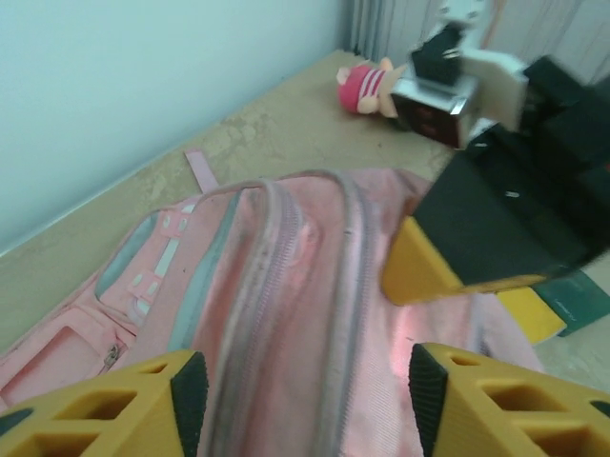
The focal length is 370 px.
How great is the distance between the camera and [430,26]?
72.2 cm

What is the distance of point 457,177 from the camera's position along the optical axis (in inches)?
5.62

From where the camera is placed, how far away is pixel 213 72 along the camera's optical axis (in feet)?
2.177

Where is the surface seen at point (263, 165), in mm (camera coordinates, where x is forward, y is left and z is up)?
(574, 59, 97)

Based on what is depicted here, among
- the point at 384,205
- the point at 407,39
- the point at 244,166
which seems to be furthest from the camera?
the point at 407,39

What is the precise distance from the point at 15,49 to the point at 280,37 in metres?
0.460

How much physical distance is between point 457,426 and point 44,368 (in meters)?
0.434

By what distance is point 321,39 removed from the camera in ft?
2.757

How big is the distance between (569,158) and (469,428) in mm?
88

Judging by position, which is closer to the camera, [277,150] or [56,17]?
[56,17]

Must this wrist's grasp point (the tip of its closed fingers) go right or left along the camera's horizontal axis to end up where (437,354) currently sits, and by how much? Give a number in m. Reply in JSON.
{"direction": "right", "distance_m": 0.028}

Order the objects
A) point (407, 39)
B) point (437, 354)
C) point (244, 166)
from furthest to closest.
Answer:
1. point (407, 39)
2. point (244, 166)
3. point (437, 354)

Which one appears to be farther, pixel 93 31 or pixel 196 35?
pixel 196 35

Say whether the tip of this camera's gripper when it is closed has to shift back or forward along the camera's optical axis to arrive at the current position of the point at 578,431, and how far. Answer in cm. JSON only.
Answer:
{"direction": "back", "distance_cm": 3.6}

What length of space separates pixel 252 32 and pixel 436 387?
728mm

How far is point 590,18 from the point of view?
0.559m

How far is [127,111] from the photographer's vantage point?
0.576 meters

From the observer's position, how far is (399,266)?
0.152 metres

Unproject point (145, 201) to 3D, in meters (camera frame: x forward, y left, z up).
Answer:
(0.525, 0.221, 0.038)

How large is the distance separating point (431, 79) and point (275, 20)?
0.645 meters

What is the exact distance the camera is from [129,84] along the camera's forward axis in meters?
0.555

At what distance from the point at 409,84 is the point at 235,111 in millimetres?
534

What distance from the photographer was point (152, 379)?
0.242 feet

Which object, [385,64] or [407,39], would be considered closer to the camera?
[385,64]

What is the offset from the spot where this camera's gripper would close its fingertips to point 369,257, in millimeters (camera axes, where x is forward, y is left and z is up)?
(58, -25, 23)

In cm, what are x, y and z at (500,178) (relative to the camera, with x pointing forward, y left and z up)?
(13.1, -7.0, 1.8)

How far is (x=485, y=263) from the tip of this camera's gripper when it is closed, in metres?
0.074
